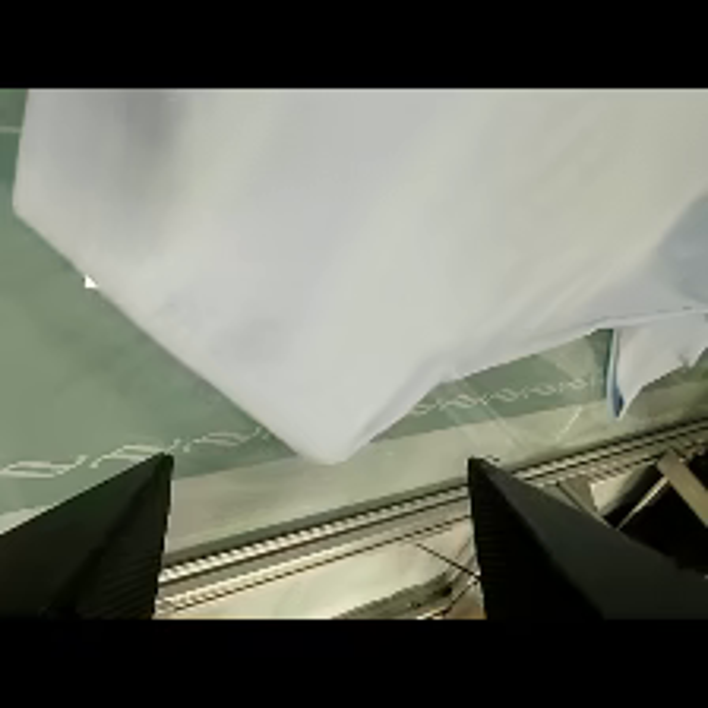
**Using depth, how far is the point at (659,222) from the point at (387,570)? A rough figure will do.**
26 cm

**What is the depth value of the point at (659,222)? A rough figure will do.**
36 cm

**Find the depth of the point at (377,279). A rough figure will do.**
27 cm

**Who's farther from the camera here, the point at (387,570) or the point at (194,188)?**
The point at (387,570)

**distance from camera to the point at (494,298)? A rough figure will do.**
33 cm

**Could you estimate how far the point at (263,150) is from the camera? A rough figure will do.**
21 cm

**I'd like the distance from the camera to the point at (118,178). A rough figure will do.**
19 cm

